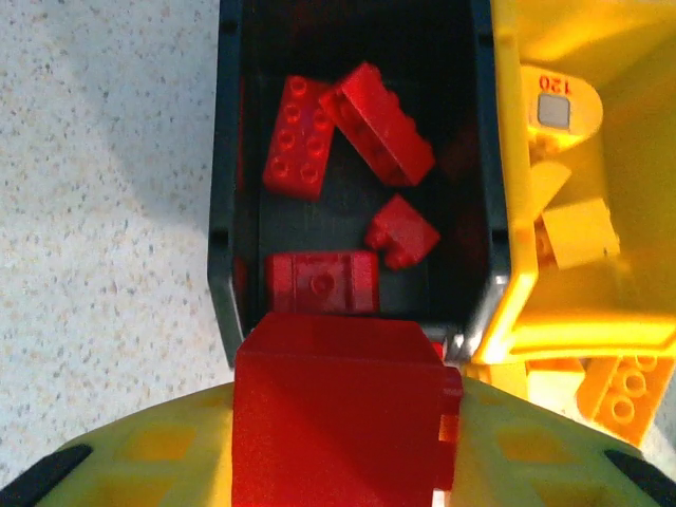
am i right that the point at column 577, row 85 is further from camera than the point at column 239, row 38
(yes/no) yes
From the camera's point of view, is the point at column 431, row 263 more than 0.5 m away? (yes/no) no
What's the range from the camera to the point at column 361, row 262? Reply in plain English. Roughly 0.216 m.
